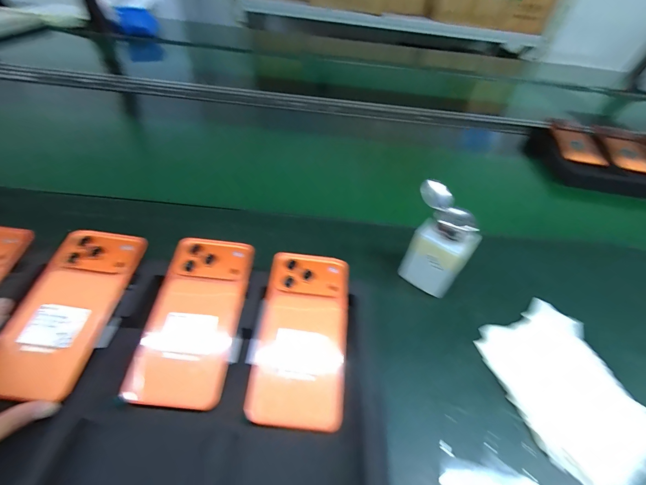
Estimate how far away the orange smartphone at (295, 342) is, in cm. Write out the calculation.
Edge pixels: (308, 254), (291, 429)
Physical size across the line of sight ≈ 16.9 cm
Apparent size = √((308 - 291)² + (429 - 254)²) = 176 px
Focal length ≈ 300 px
Distance = focal length × physical size / apparent size = 300 × 16.9 / 176 = 28.8 cm
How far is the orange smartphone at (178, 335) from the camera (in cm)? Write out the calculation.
Edge pixels: (222, 240), (165, 407)
Physical size across the line of sight ≈ 17.1 cm
Apparent size = √((222 - 165)² + (407 - 240)²) = 176 px
Distance = focal length × physical size / apparent size = 300 × 17.1 / 176 = 29.1 cm
